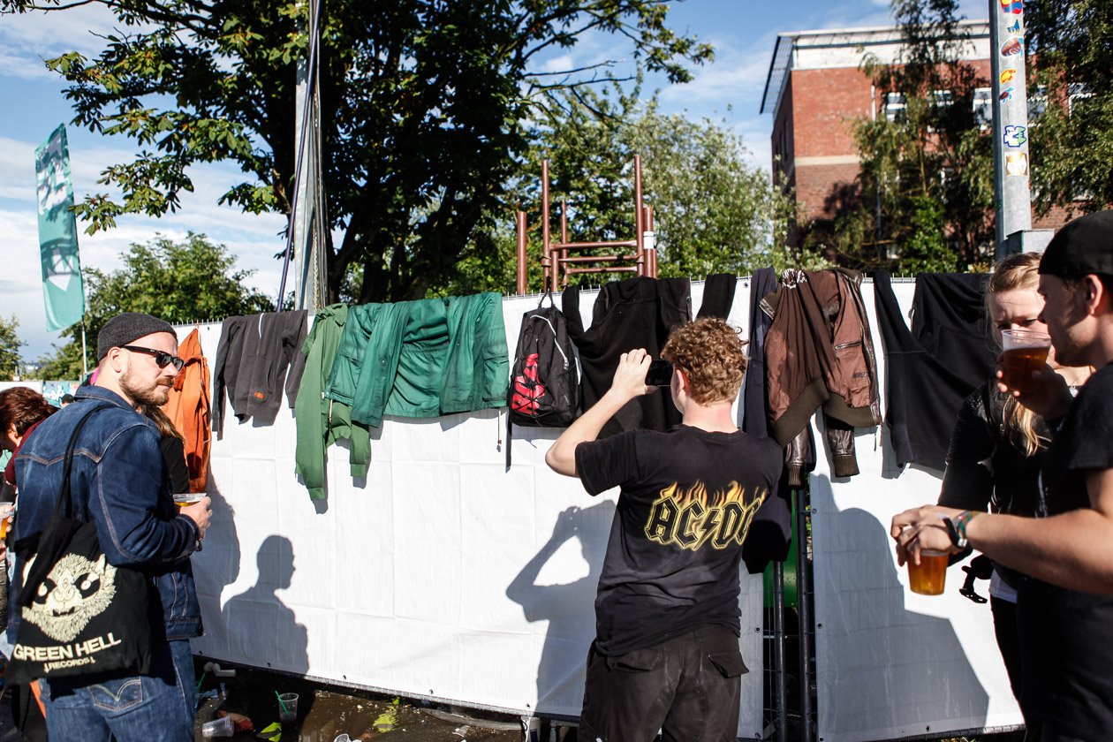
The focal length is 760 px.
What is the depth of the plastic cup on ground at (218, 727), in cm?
443.8
